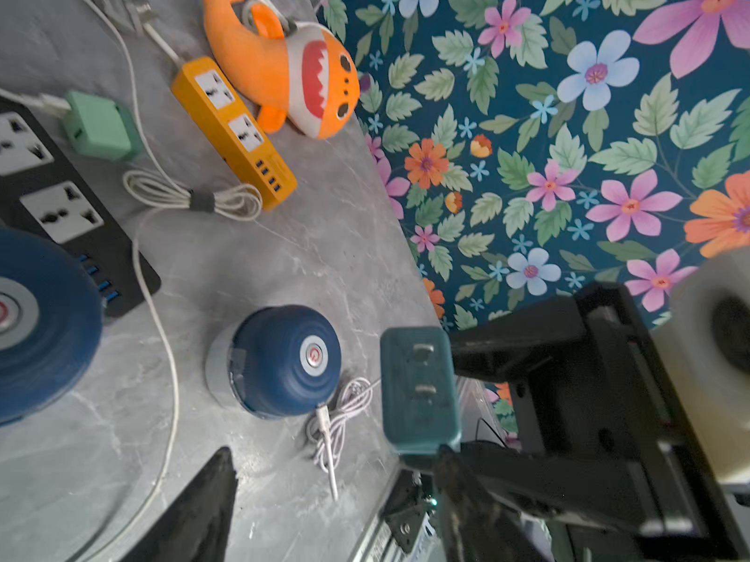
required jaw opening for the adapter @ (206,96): 6 cm
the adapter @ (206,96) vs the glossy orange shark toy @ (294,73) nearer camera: The adapter
